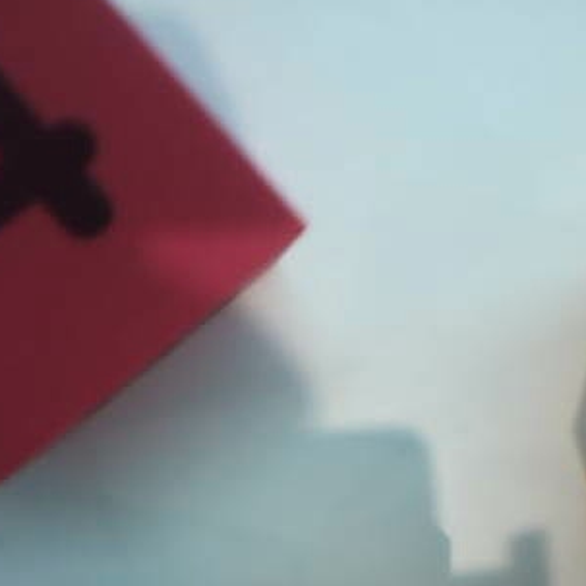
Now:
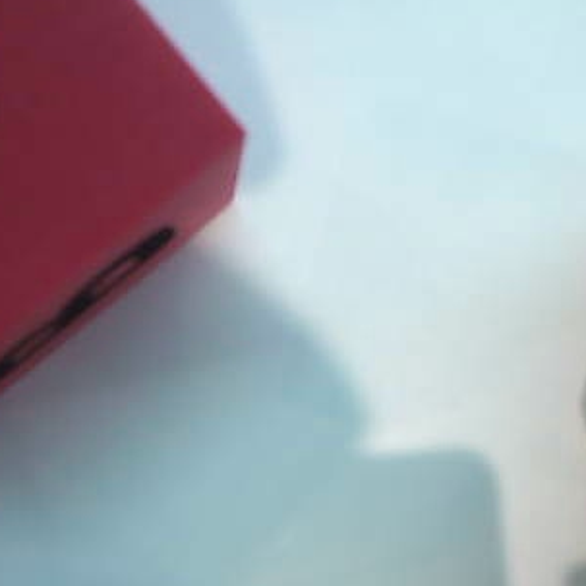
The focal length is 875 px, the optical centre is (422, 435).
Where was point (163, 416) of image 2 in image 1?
[219, 443]
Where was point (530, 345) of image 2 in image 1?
[530, 380]
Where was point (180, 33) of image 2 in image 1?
[236, 123]
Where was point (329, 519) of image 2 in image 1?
[358, 530]
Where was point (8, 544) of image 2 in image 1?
[89, 552]
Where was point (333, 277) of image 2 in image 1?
[362, 324]
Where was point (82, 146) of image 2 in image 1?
[182, 238]
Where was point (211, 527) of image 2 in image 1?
[258, 537]
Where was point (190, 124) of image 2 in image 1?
[264, 220]
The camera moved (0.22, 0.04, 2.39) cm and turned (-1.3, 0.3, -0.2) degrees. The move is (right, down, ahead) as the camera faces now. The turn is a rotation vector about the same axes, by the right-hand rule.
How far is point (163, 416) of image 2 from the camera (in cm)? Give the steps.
Match in image 1: (219, 443)
Lens distortion: small
Corrected for the turn = (219, 443) rotated by (1.3, -0.3, 0.2) degrees = (214, 422)
Parallax in x = 214 - 163 = 51 px
Pixels from centre = 214 - 422 = -208 px
Depth = (focal length * move right - pixels from centre * move ahead) / parallax = (875 * 0.22 - (-208) * 2.39) / 51 = (192.5 - (-497.12)) / 51 = 689.62 / 51 = 13.5 cm
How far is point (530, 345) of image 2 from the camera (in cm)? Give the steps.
Match in image 1: (530, 380)
Lens distortion: small
Corrected for the turn = (530, 380) rotated by (1.3, -0.3, 0.2) degrees = (526, 360)
Parallax in y = 360 - 345 = 15 px
Pixels from centre = 360 - 435 = -75 px
Depth = (focal length * move down - pixels from centre * move ahead) / parallax = (875 * 0.04 - (-75) * 2.39) / 15 = (35 - (-179.25)) / 15 = 214.25 / 15 = 14.3 cm
